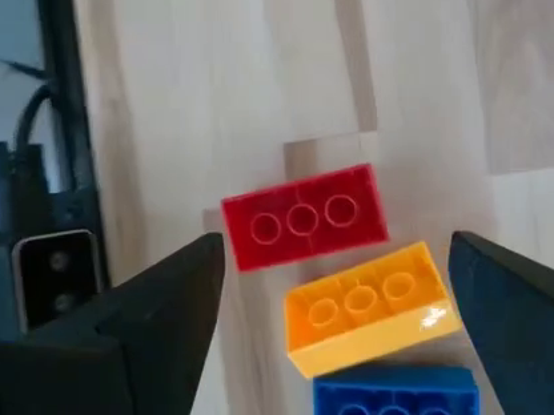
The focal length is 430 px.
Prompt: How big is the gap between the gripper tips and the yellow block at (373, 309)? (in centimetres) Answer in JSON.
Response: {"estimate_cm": 7.0}

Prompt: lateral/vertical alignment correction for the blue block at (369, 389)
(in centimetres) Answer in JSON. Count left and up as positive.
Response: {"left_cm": -1.8, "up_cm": -8.2}

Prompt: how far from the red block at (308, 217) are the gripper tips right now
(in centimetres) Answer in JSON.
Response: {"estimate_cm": 6.9}

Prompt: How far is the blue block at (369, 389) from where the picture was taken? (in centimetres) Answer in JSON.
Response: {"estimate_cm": 17.1}

